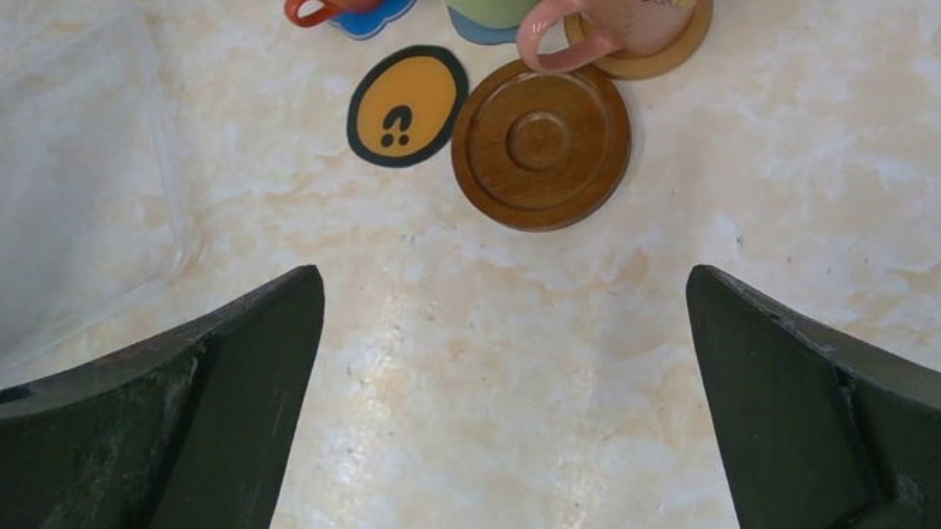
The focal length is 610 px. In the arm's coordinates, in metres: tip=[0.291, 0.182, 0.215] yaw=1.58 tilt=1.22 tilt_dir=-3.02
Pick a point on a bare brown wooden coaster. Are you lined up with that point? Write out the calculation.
Bare brown wooden coaster: at (543, 137)
Going straight down, the gripper lands at: (617, 349)
Offset right in the picture ≈ -0.037 m
Offset up in the picture ≈ 0.123 m
Picture right, in the arm's axes = (cos(yaw), sin(yaw)) = (cos(1.58), sin(1.58)) = (-0.009, 1.000)
Picture up, in the arm's axes = (-sin(yaw), cos(yaw)) = (-1.000, -0.009)
Move = offset right × picture right + offset up × picture up = -0.037 × (-0.009, 1.000) + 0.123 × (-1.000, -0.009) = (-0.123, -0.038) m
New position = tip + move = (0.291, 0.182) + (-0.123, -0.038) = (0.168, 0.144) m
Distance to move = √((-0.123)² + (-0.038)²) = 0.129 m
Lined up (within 0.02 m)? 0.129 ≥ 0.02, so no
